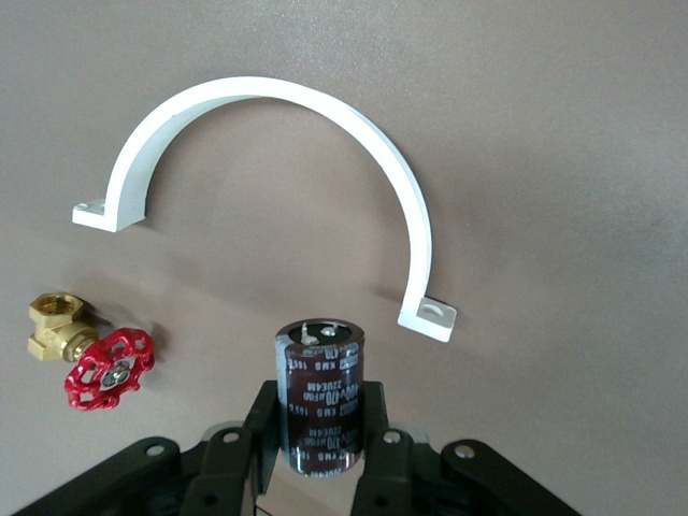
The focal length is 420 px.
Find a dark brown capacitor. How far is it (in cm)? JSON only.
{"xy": [318, 349], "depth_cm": 13.1}
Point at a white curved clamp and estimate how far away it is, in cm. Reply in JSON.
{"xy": [426, 316], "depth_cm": 19.5}
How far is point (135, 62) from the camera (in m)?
0.201
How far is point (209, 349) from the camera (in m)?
0.252
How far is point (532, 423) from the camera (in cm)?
22.7
